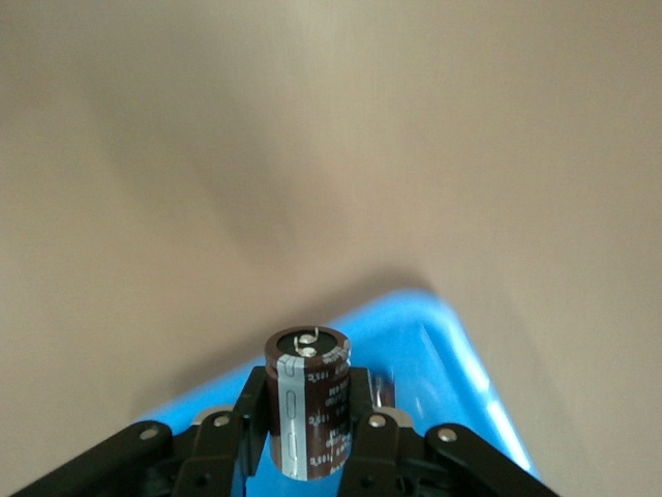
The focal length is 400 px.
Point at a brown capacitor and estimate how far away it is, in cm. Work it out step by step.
Location: (307, 399)
Edges: (270, 403), (349, 403)
Apparent span = 349 - 270 = 79 px
Physical span ≈ 2.7 cm
Distance from the camera = focal length * physical span / apparent span = 400 * 2.7 / 79 = 13.7 cm
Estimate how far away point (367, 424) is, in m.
0.117
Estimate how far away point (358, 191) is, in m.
0.284
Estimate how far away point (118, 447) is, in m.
0.103
